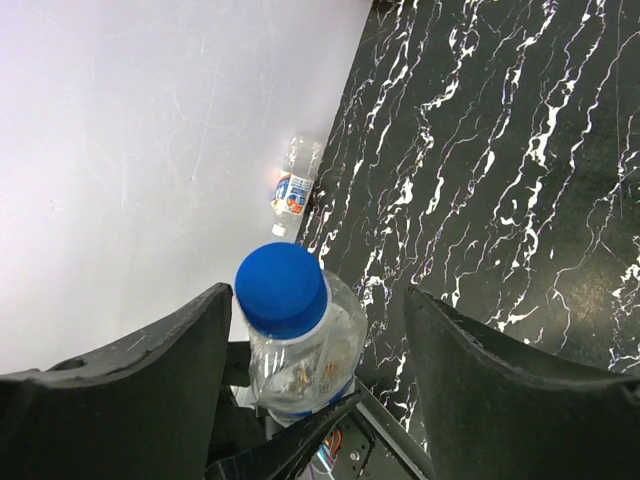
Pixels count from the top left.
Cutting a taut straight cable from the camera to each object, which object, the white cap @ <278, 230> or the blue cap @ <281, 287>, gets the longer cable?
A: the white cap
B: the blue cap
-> A: the white cap
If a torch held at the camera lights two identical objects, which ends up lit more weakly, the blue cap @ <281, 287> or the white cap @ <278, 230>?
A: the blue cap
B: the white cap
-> B: the white cap
